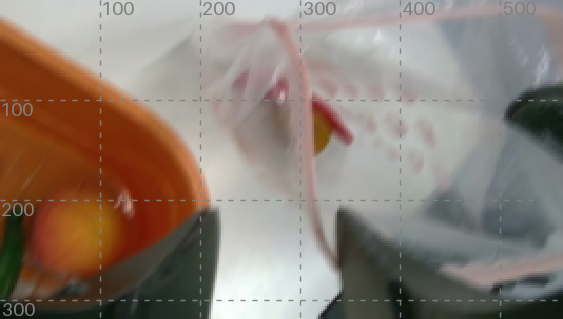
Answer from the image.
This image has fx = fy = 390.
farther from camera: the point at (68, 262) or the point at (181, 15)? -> point at (181, 15)
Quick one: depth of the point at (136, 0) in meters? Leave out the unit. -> 0.394
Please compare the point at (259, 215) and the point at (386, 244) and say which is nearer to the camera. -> point at (386, 244)
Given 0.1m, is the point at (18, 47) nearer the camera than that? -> No.
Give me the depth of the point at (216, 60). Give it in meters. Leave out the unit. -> 0.404
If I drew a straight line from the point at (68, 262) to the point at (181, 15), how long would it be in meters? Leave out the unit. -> 0.273
